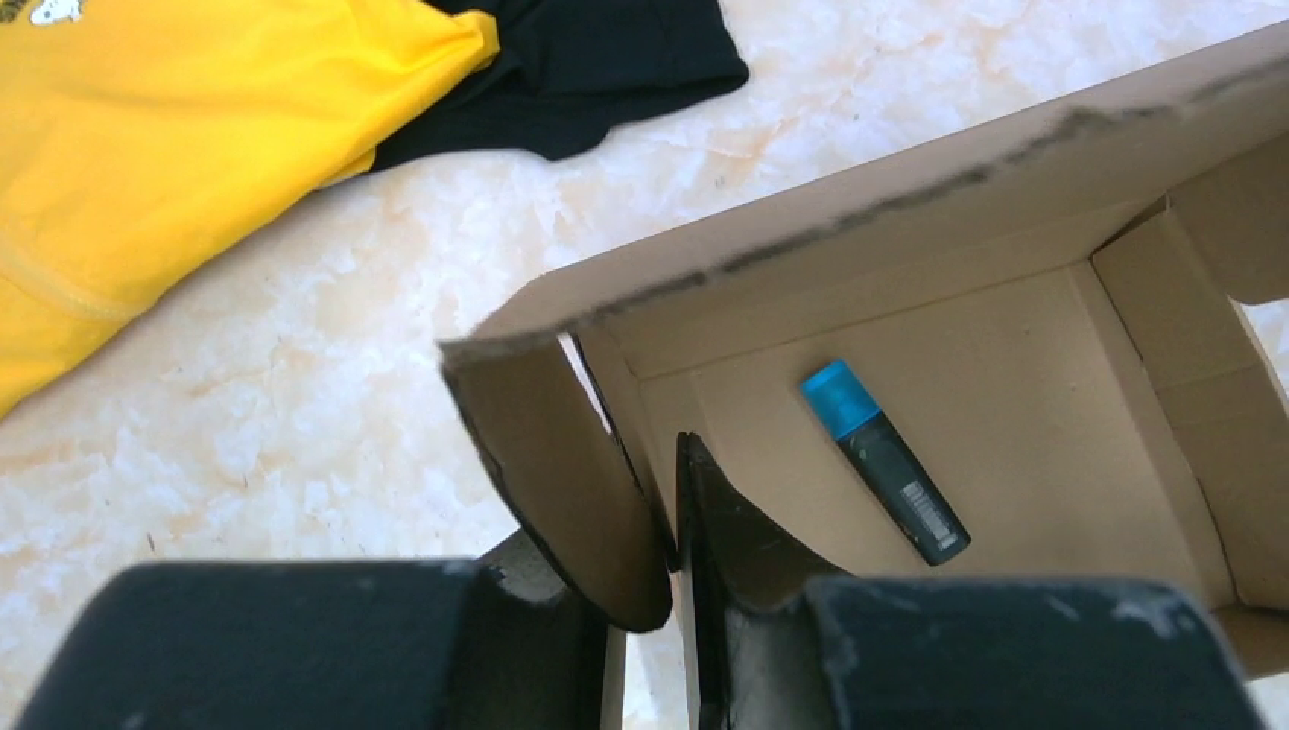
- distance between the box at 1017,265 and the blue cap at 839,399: 0.106 m.
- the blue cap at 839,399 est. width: 0.026 m.
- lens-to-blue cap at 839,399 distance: 0.319 m.
